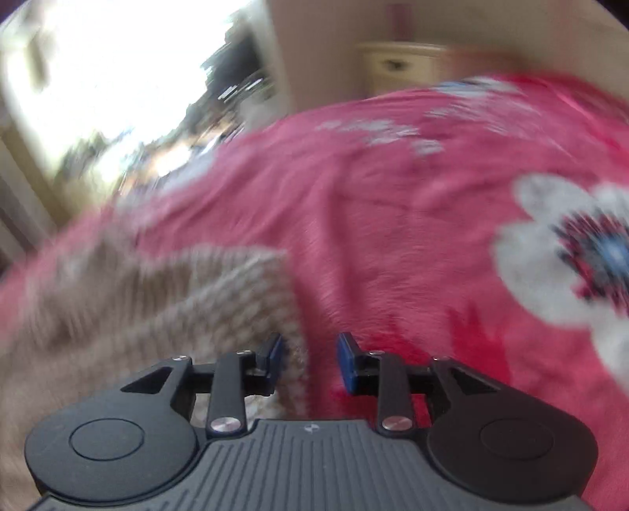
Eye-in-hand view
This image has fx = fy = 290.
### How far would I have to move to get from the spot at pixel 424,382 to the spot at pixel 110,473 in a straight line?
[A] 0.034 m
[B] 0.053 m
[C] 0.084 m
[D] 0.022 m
C

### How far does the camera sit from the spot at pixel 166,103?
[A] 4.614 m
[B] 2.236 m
B

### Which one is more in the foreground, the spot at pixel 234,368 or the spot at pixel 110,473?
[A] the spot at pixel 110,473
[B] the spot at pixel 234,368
A

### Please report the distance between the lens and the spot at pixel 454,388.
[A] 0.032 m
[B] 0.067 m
B

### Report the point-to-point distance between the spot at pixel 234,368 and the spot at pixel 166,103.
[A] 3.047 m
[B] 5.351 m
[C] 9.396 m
A

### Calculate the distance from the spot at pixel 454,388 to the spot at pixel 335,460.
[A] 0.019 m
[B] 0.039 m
B

